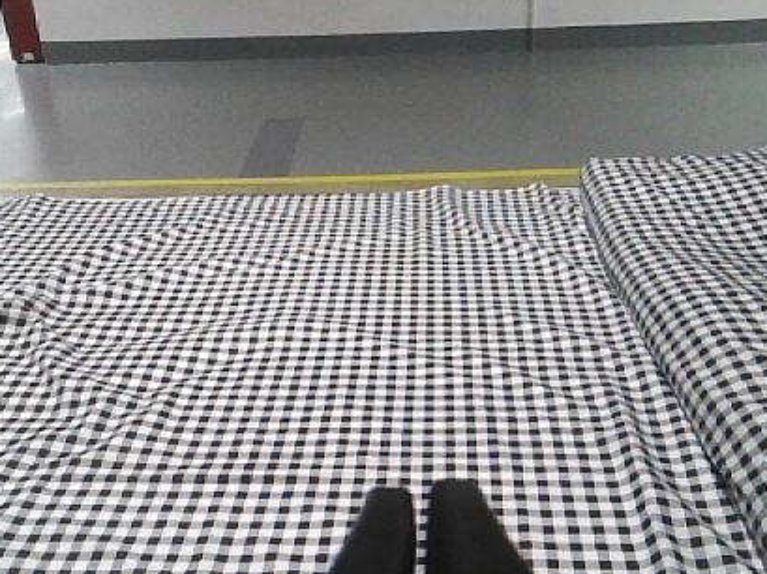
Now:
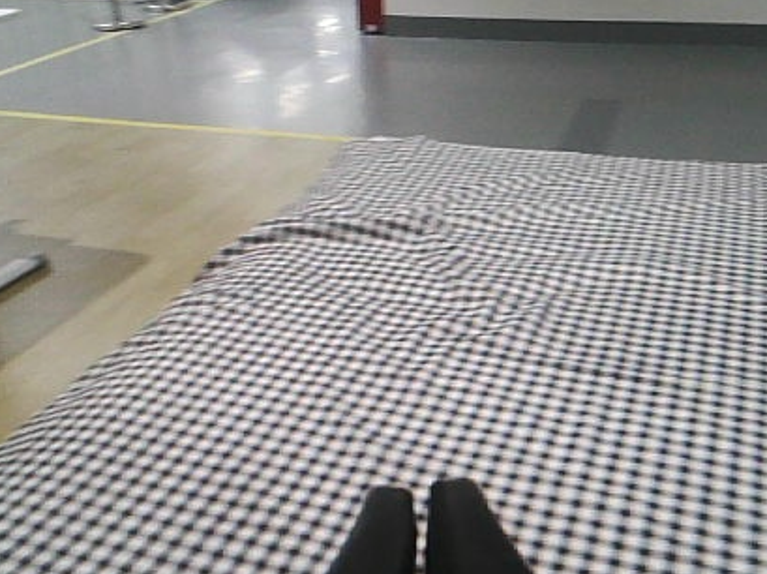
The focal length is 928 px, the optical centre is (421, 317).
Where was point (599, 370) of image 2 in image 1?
[226, 475]
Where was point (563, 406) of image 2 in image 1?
[179, 534]
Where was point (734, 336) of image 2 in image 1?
[378, 402]
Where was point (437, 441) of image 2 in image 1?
out of view
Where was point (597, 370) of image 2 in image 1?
[223, 475]
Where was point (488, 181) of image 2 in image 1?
[117, 241]
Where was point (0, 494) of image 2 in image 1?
out of view
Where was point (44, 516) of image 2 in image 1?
out of view
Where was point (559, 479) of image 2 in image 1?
out of view
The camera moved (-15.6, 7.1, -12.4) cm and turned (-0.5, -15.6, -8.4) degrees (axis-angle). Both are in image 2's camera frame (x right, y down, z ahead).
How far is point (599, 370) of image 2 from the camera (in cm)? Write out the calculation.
In image 1: (226, 475)
Lens distortion: small
With the camera's turn undone = (226, 475) rotated by (0.5, 15.6, 8.4) degrees = (461, 452)
Disparity in x = 461 - 599 = -138 px
Pixels from centre = 461 - 421 = 40 px
Depth = (focal length · move right - pixels from centre · move ahead) / disparity = (928 · (-15.6) - 40 · (-12.4)) / (-138) = (-14476.8 - (-496)) / (-138) = -13980.8 / (-138) = 101.3 cm
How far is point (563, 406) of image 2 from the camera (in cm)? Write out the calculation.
In image 1: (179, 534)
Lens distortion: small
With the camera's turn undone = (179, 534) rotated by (0.5, 15.6, 8.4) degrees = (409, 500)
Disparity in x = 409 - 563 = -154 px
Pixels from centre = 409 - 421 = -12 px
Depth = (focal length · move right - pixels from centre · move ahead) / disparity = (928 · (-15.6) - (-12) · (-12.4)) / (-154) = (-14476.8 - 148.8) / (-154) = -14625.6 / (-154) = 95.0 cm
